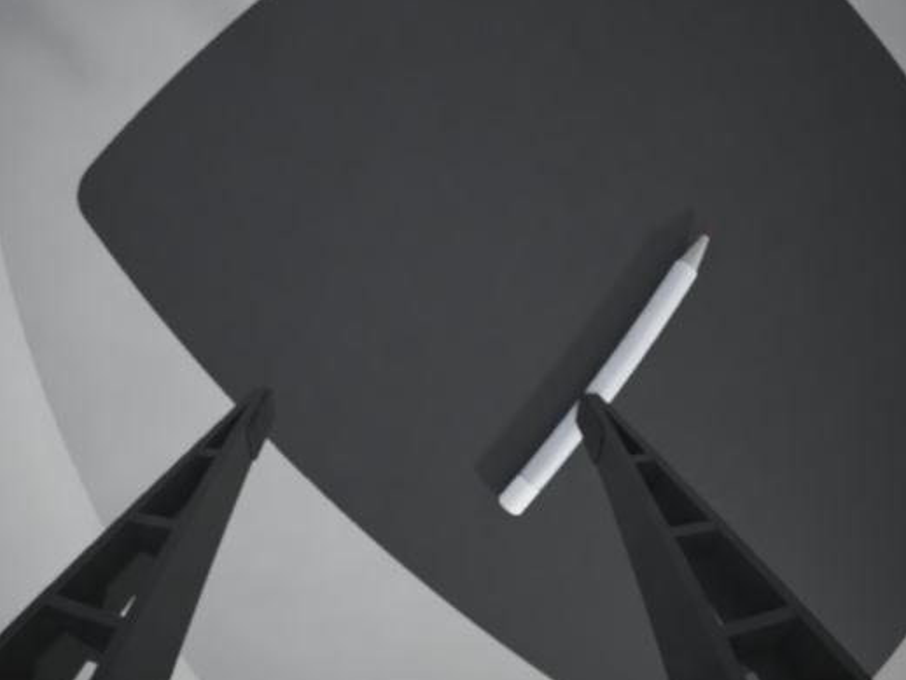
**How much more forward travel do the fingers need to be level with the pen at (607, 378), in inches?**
2.5in

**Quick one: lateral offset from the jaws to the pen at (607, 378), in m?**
Right: 0.069m

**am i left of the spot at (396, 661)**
Nope

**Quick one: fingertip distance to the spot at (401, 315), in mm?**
81mm

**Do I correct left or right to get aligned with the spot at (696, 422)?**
Right

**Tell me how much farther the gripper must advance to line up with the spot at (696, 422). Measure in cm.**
6.3cm

